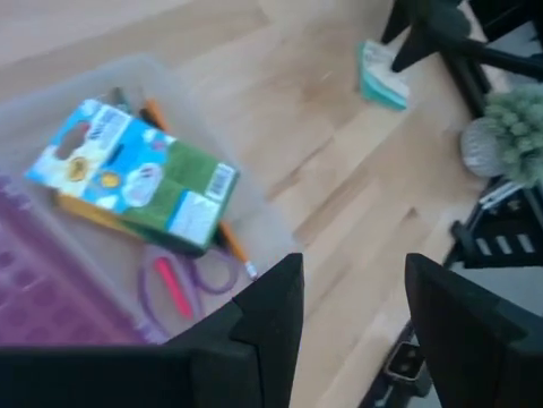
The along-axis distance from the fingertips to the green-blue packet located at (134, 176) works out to 14 centimeters.
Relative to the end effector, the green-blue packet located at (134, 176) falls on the left.
